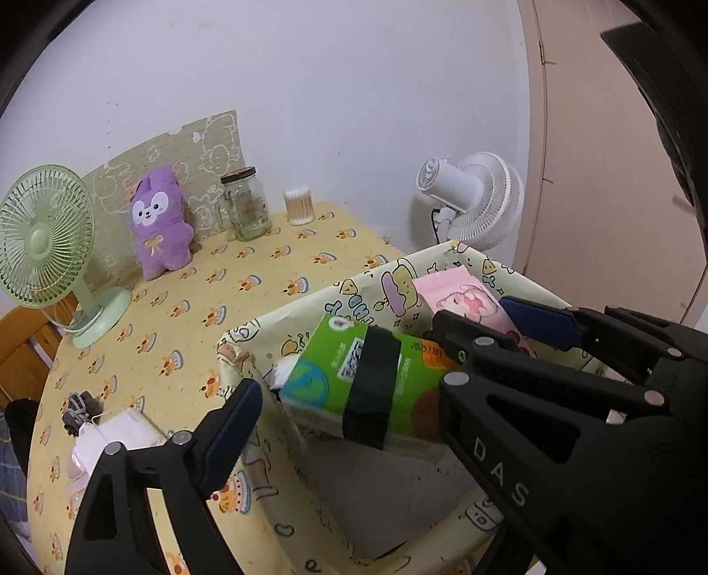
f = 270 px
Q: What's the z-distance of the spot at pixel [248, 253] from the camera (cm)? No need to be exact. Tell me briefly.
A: Depth: 46cm.
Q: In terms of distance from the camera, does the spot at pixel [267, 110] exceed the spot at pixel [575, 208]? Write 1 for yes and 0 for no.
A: 0
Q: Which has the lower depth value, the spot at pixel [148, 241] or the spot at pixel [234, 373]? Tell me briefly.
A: The spot at pixel [234, 373] is in front.
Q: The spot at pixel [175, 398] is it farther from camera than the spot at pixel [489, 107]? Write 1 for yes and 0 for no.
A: 0
